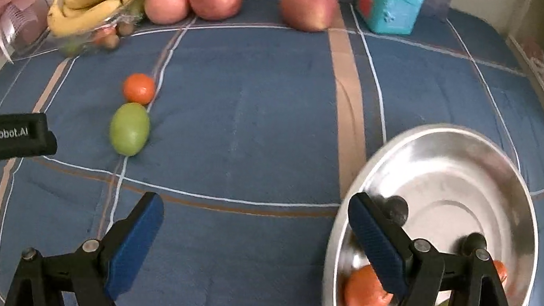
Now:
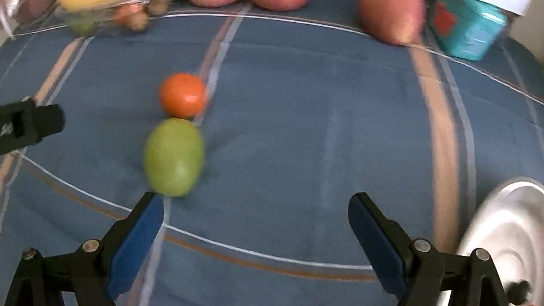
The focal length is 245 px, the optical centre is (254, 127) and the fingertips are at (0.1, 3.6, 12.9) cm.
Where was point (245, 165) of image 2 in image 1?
[179, 132]
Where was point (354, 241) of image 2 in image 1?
[257, 182]
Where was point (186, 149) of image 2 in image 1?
[137, 122]
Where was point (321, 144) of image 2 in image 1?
[234, 112]
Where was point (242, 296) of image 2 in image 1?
[169, 226]
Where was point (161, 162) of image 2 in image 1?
[119, 130]
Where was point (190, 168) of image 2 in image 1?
[140, 135]
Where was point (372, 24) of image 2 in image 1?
[290, 18]
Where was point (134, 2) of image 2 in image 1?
[107, 26]
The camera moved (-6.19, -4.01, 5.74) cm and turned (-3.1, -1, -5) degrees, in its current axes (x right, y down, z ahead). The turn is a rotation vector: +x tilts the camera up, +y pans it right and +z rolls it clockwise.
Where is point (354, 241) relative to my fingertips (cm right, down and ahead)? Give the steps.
In image 1: (257, 182)
Lens distortion: too large to triangulate
Depth ≈ 13.6 cm
Right of the camera ≈ 6.4 cm
Down from the camera ≈ 7.4 cm
From the fingertips = (right, down, depth) - fingertips = (6.4, 7.4, 13.6) - (0.1, 3.6, 12.9) = (6.3, 3.8, 0.7) cm
Between the fingers? no
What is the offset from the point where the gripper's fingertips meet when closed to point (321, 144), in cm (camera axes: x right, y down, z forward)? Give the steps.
In image 1: (234, 112)
Lens distortion: small
Corrected for the turn = (234, 112) rotated by (3.1, 1, 5) degrees = (240, 97)
Disparity in x = 240 - 321 = -81 px
Pixels from centre = 240 - 254 = -14 px
Depth = (focal length · move right - pixels from centre · move ahead) / disparity = (245 · (-6.19) - (-14) · 5.74) / (-81) = (-1516.55 - (-80.36)) / (-81) = -1436.19 / (-81) = 17.7 cm
Right of the camera = (x - centre x) · depth / focal length = (321 - 254) · 17.7 / 245 = 4.8 cm
Down from the camera = (y - centre y) · depth / focal length = (144 - 127) · 17.7 / 245 = 1.2 cm
From the fingertips = (right, down, depth) - fingertips = (4.8, 1.2, 17.7) - (0.1, 3.6, 12.9) = (4.7, -2.4, 4.8) cm
Between the fingers? no
